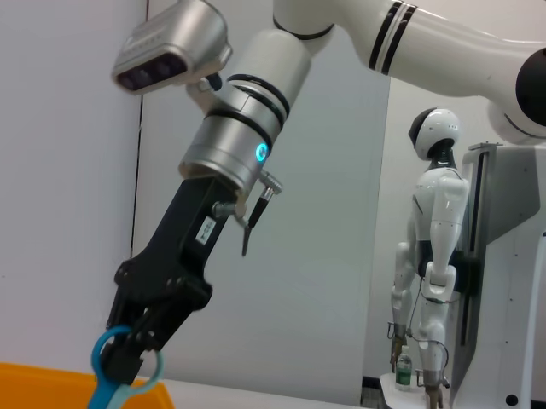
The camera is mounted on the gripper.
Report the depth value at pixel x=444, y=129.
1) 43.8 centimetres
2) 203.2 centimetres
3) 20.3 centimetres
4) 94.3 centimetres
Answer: 2
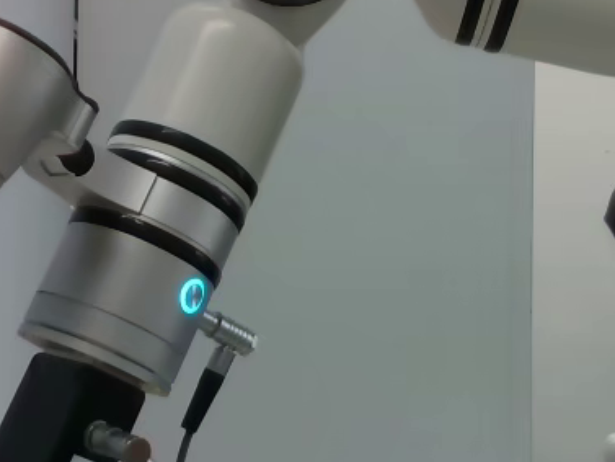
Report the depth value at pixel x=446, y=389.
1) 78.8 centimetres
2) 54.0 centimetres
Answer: 1
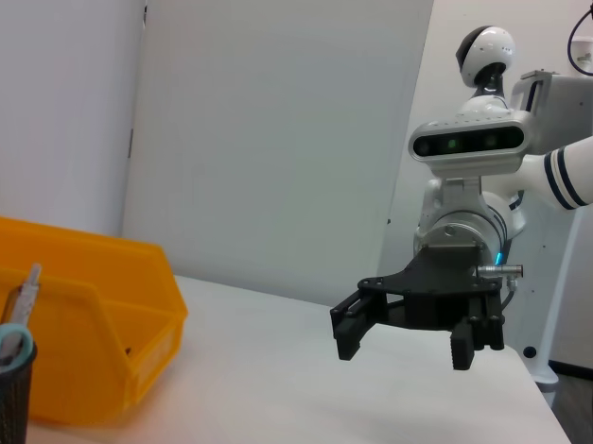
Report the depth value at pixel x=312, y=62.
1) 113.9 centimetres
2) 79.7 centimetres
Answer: 2
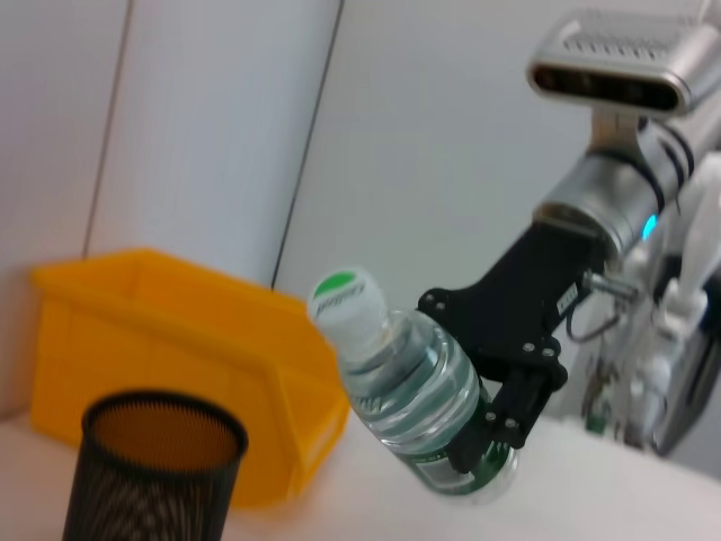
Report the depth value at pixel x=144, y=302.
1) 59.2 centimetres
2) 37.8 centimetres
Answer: 1
